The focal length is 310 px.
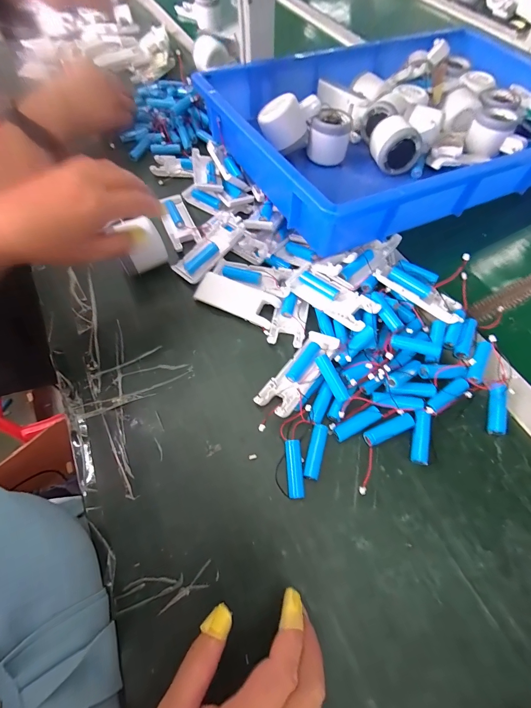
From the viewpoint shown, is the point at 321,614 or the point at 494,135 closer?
the point at 321,614

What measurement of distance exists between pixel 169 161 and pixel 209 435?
0.44m

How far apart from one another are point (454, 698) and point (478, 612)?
2.32 inches

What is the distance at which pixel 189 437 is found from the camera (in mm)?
316

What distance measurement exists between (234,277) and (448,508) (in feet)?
1.09

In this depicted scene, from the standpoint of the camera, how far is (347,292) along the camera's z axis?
1.171 ft

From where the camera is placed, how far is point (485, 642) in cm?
24.2

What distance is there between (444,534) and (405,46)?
739 millimetres

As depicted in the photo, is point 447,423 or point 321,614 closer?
point 321,614

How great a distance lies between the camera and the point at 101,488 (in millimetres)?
292

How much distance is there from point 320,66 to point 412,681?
0.76 meters

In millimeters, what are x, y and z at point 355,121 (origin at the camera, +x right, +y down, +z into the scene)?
(141, -362, 490)

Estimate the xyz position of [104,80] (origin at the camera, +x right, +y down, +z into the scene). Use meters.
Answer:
(-0.236, -0.401, 0.460)

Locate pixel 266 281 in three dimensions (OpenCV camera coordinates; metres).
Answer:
(0.002, -0.089, 0.386)

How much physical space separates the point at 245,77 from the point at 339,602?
2.165 ft

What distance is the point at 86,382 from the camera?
34.3cm

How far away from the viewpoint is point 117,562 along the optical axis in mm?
266

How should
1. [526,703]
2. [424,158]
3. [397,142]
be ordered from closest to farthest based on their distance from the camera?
1. [526,703]
2. [397,142]
3. [424,158]

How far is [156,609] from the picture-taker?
25.2 cm

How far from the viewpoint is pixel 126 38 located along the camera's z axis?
2.208 feet

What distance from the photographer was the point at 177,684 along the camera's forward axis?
0.657 feet

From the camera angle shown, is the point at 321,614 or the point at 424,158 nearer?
the point at 321,614

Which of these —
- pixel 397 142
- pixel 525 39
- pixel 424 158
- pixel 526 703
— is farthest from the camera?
pixel 525 39
